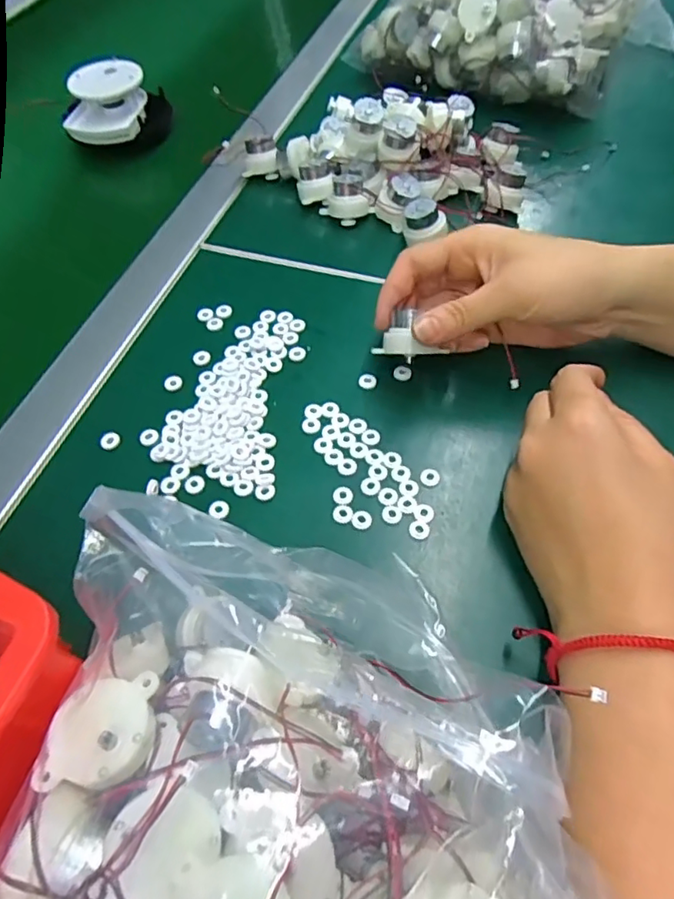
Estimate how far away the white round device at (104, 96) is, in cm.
49.3
